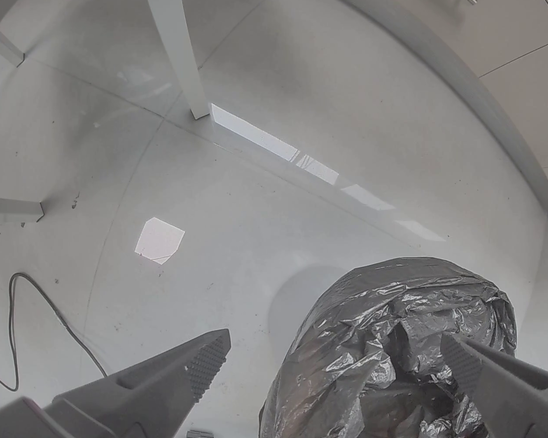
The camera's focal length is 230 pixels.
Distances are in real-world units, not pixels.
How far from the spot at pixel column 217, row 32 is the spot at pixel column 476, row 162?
68.5 centimetres
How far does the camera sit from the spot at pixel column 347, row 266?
37.8 centimetres
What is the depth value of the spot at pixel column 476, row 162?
43.7 centimetres
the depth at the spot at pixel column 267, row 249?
36.0 centimetres
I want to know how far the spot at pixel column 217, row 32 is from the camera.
35.4 centimetres
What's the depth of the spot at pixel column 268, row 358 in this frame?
35.3 centimetres
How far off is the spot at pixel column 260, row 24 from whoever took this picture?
36.4 centimetres
